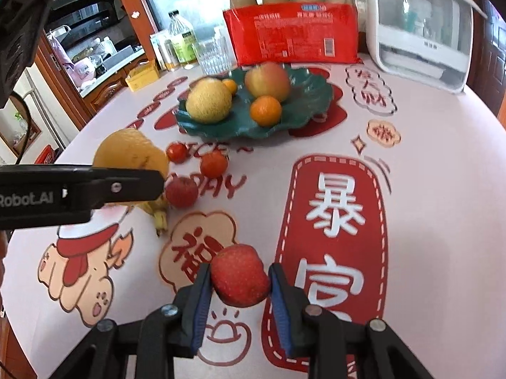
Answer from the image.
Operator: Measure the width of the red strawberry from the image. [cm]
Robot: 2.8 centimetres.
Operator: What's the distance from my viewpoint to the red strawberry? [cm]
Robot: 10.3 centimetres.
